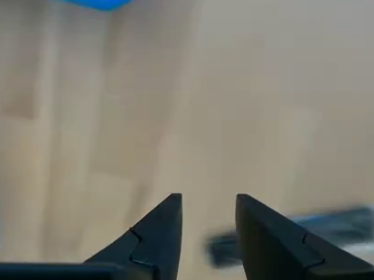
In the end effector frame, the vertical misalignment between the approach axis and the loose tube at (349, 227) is 6 cm down.
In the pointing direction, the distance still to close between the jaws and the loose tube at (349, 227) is 8 cm.
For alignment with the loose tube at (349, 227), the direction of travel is right.
